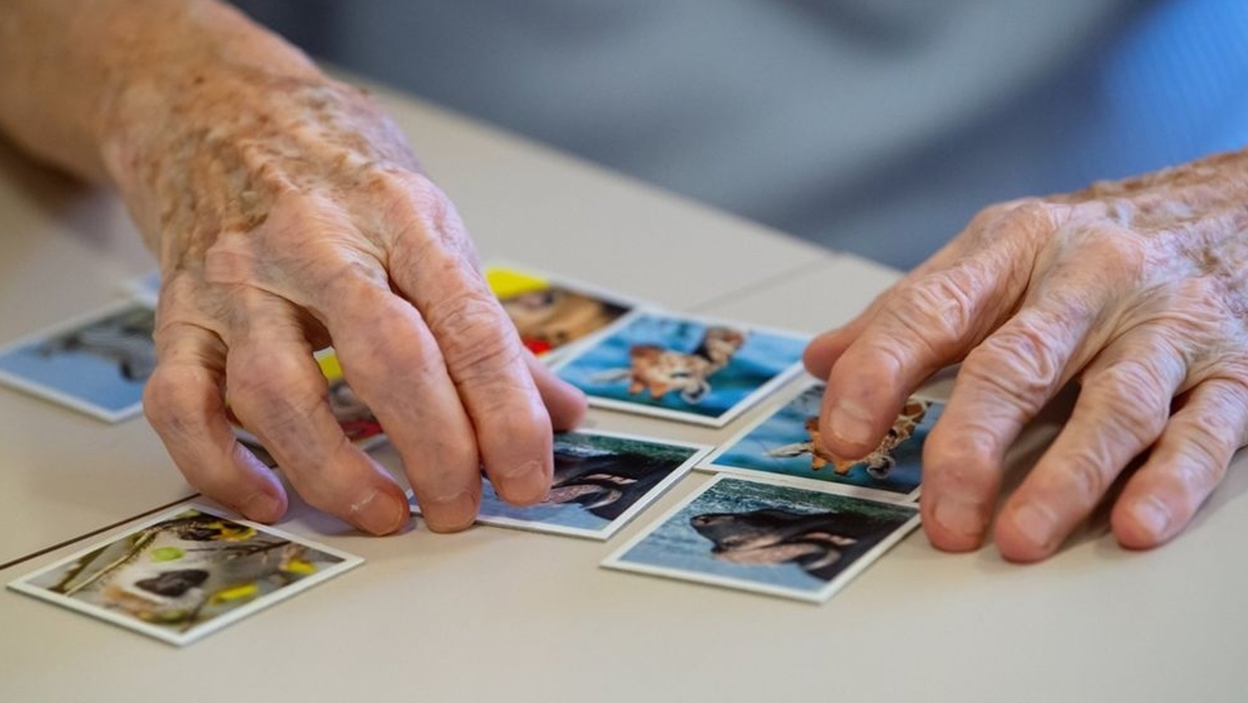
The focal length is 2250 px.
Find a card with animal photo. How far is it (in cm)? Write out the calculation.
Location: (186, 574)
Endpoints: (9, 586), (361, 558)
Size in pixels = sqrt((361 - 9)^2 + (586 - 558)^2) = 353 px
True size ≈ 7.9 cm
Distance from the camera = focal length * true size / size in pixels = 2250 * 7.9 / 353 = 50.4 cm
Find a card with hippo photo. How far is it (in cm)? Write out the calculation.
Location: (768, 537)
Endpoints: (603, 562), (918, 522)
Size in pixels = sqrt((918 - 603)^2 + (562 - 522)^2) = 318 px
True size ≈ 7.0 cm
Distance from the camera = focal length * true size / size in pixels = 2250 * 7.0 / 318 = 49.5 cm
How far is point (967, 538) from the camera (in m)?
0.487
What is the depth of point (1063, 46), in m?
0.698
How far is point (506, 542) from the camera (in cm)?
51.1
